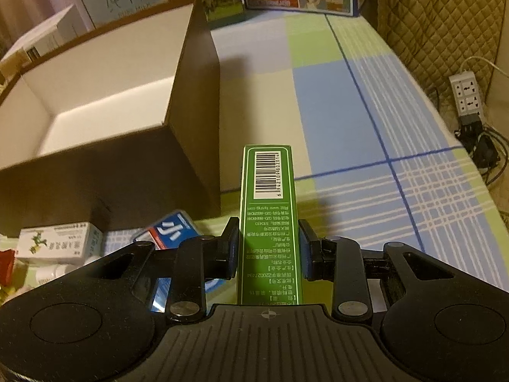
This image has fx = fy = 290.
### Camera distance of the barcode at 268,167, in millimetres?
152 mm

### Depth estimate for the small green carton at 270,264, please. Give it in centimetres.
11.6 cm

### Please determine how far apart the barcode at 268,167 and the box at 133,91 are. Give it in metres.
0.345 m

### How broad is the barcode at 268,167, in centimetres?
1.4 cm

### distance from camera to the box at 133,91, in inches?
15.9 in

